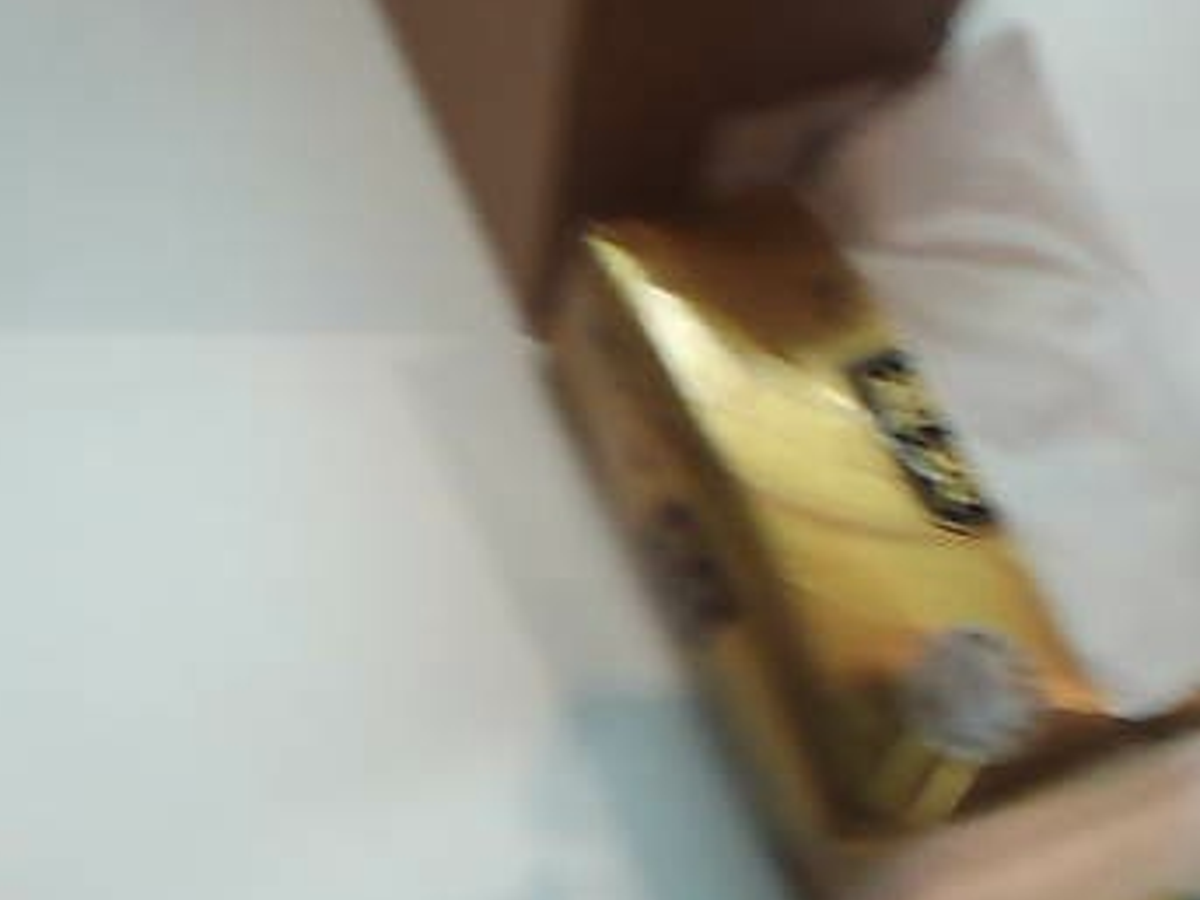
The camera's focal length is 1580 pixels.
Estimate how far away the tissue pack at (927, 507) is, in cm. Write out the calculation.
Physical size ≈ 12.3 cm
Opposite edges: (778, 200), (1059, 776)
Apparent size = √((1059 - 778)² + (776 - 200)²) = 641 px
Distance = focal length · physical size / apparent size = 1580 · 12.3 / 641 = 30.3 cm
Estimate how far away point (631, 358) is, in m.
0.312
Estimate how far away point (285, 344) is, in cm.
36.0
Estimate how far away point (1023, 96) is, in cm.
33.3
